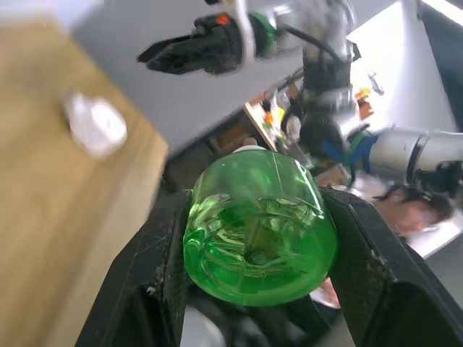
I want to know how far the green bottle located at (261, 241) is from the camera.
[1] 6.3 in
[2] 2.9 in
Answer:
[2] 2.9 in
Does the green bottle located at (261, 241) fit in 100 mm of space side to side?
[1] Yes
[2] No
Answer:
[1] Yes
